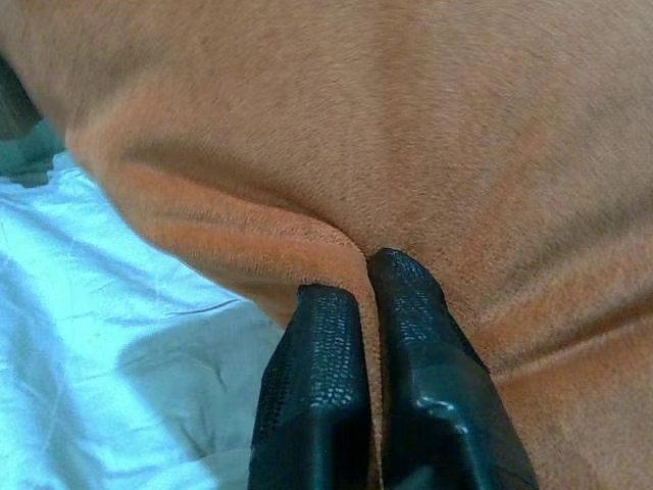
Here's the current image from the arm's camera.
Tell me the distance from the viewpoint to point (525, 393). 86 mm
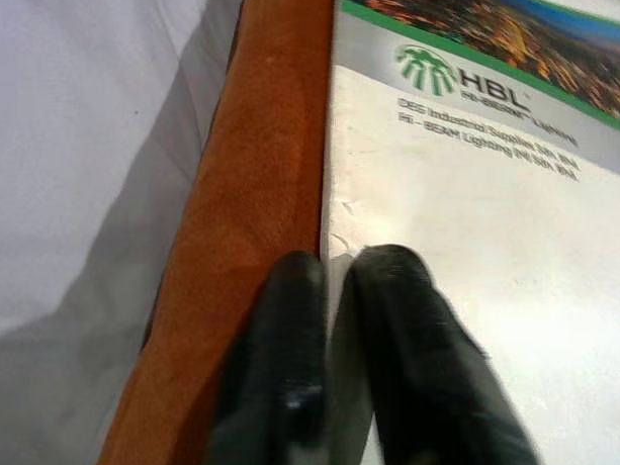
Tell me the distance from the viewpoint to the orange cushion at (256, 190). 116 mm
